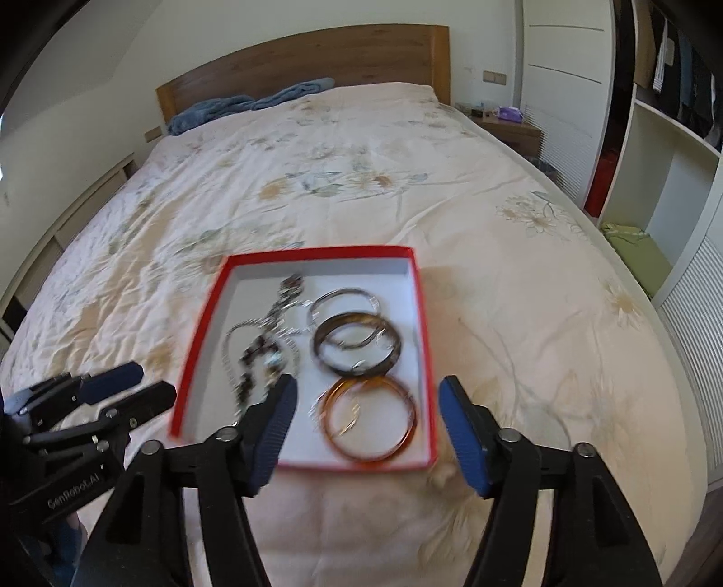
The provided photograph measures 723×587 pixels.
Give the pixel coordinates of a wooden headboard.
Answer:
(316, 59)

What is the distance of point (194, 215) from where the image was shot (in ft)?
1.49

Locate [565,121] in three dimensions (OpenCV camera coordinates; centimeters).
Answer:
(101.7, -96.3, 91.9)

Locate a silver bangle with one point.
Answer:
(344,299)

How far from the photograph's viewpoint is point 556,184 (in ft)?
3.86

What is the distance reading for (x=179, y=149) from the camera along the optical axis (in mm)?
954

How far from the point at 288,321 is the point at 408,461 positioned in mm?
171

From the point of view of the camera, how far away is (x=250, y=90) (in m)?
1.15

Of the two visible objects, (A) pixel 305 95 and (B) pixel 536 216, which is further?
(A) pixel 305 95

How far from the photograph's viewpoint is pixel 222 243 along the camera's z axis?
36.6cm

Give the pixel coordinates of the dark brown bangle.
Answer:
[358,346]

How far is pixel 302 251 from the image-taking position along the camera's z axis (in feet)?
0.92

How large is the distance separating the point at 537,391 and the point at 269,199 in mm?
477

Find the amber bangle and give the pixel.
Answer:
[368,417]

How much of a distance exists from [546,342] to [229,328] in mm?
314

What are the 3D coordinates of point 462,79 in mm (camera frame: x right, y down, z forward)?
(583, -1421, 1221)

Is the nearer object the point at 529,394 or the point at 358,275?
the point at 529,394

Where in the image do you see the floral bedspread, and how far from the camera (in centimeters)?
[406, 171], 46.4 centimeters

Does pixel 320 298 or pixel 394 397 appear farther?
pixel 320 298

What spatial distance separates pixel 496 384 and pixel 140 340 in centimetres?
41.1

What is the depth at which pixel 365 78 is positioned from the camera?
1.19 m

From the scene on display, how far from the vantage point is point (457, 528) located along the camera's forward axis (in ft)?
0.47
